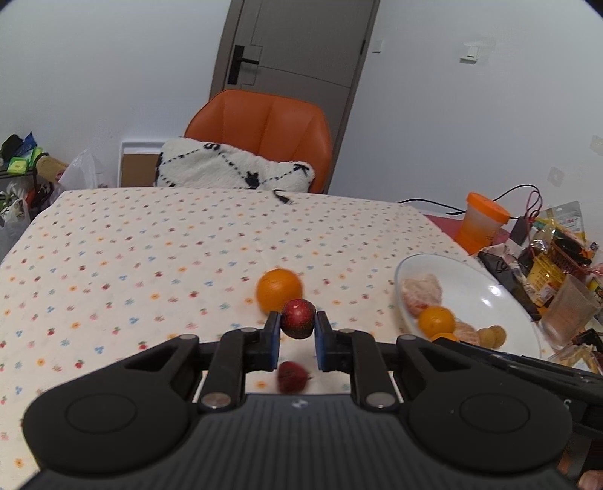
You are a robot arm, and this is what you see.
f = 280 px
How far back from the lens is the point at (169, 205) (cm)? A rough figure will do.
approximately 38 centimeters

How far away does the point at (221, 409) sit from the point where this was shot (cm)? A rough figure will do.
approximately 6 centimeters

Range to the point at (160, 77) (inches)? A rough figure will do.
approximately 47 inches

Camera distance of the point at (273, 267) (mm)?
approximately 311 millimeters

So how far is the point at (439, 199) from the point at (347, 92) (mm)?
approximately 988 millimeters

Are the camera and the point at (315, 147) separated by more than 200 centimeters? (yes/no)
no

